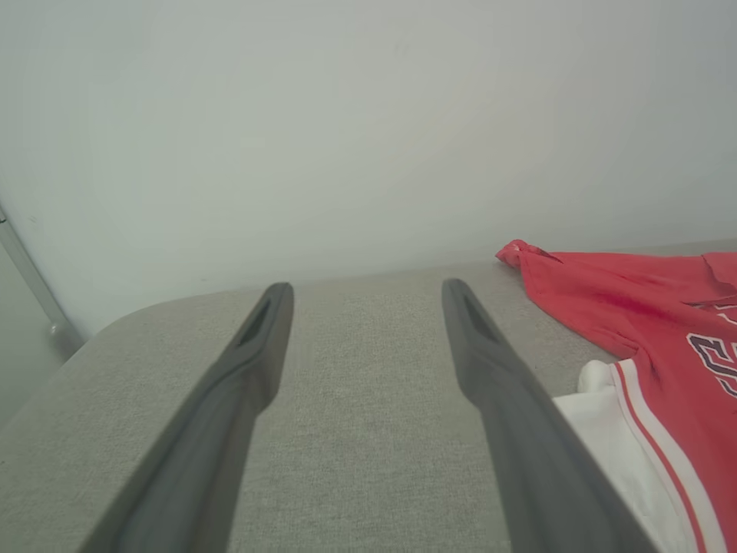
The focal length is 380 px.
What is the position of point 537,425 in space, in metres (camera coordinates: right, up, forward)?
(0.028, -0.025, 0.061)

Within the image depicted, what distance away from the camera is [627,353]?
27.6cm

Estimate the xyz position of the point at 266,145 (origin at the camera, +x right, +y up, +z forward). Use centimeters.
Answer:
(-15.0, 19.2, 55.2)

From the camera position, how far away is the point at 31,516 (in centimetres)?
24.4

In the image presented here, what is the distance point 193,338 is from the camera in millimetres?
395

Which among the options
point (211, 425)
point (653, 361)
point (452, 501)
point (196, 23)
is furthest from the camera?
point (196, 23)

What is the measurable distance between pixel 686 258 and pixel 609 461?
0.922 ft

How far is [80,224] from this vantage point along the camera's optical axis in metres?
0.613

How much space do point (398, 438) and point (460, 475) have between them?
46 mm

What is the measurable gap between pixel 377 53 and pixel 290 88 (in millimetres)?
128

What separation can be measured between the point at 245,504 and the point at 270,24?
52.7 centimetres

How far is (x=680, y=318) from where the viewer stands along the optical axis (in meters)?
0.297

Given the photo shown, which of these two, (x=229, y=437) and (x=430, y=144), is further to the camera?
(x=430, y=144)

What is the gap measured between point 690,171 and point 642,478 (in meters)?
0.587

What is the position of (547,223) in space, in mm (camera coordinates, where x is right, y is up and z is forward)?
(298, 88, 609)

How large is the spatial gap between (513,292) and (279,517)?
0.944ft

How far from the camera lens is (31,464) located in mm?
284

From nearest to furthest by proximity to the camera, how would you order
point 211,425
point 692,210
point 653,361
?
point 211,425
point 653,361
point 692,210

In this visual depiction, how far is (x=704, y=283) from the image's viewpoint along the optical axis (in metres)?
0.340

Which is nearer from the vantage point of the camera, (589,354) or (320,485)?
(320,485)

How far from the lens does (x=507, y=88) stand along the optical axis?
510 millimetres

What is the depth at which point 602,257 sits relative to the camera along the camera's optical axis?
41.2 cm

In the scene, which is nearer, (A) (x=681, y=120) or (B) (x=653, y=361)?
(B) (x=653, y=361)
